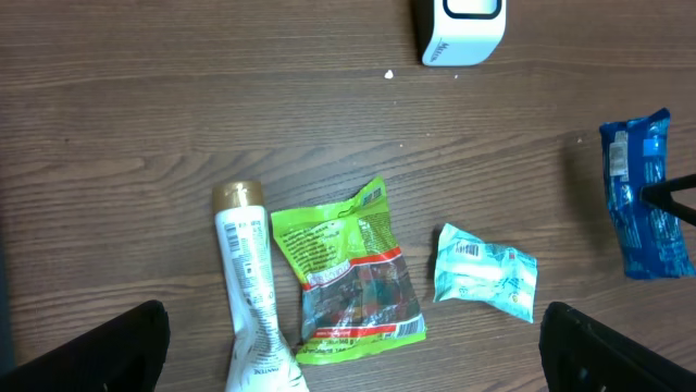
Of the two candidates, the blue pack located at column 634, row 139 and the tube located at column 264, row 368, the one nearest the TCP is the tube.
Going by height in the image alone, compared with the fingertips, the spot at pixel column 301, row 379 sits lower.
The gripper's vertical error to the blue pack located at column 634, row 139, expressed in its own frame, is 3.2 cm down.
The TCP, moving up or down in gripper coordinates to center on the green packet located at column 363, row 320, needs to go 18.7 cm down.
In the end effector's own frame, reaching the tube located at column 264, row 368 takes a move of 7.2 cm to the left, 19.1 cm down and 13.4 cm forward.
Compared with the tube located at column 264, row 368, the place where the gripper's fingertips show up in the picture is higher.
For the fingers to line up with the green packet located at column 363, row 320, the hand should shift 1.5 cm to the right.
